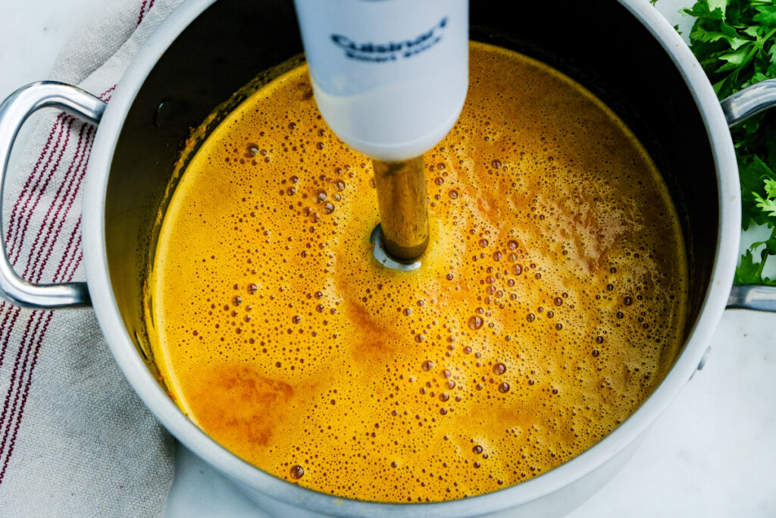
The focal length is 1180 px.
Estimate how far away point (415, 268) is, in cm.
66.2
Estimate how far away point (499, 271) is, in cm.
65.9
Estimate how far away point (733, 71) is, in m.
0.692
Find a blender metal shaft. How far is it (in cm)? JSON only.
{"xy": [402, 207], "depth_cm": 57.3}
